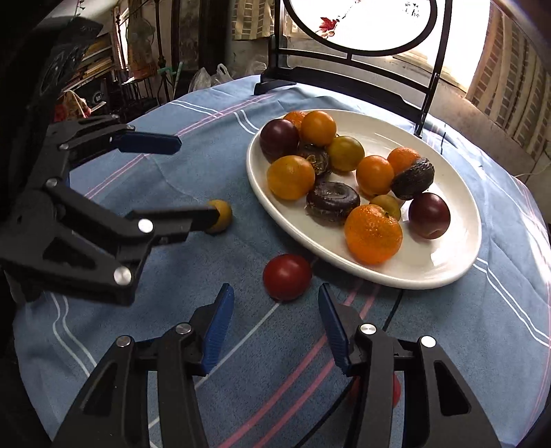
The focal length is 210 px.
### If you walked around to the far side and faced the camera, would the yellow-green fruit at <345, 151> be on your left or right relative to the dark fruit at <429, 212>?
Right

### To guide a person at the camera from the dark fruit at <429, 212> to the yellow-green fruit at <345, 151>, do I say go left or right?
Left

